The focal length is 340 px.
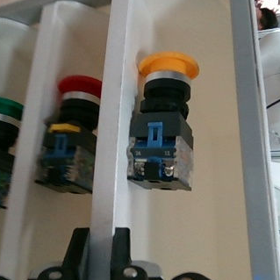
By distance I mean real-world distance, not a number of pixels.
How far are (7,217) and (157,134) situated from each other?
99 millimetres

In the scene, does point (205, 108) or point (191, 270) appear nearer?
point (191, 270)

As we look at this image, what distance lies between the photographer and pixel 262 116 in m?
0.166

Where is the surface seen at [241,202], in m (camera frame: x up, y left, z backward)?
(-0.036, -0.059, -0.204)

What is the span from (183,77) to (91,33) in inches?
3.95

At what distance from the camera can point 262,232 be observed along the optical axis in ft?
0.488

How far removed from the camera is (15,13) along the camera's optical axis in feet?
0.853

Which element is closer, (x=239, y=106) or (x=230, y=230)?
(x=239, y=106)

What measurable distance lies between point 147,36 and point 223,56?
52mm

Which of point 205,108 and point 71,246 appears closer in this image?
point 71,246

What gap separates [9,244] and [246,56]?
0.164 metres

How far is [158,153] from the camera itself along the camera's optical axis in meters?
0.175

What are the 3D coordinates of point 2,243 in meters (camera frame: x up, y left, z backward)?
(-0.058, 0.077, -0.189)

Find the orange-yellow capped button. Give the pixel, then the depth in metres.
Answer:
(163, 128), 0.180 metres

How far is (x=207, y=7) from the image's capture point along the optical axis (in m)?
0.225

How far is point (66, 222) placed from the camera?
0.224m

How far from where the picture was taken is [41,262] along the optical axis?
201mm

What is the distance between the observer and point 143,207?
19.4cm
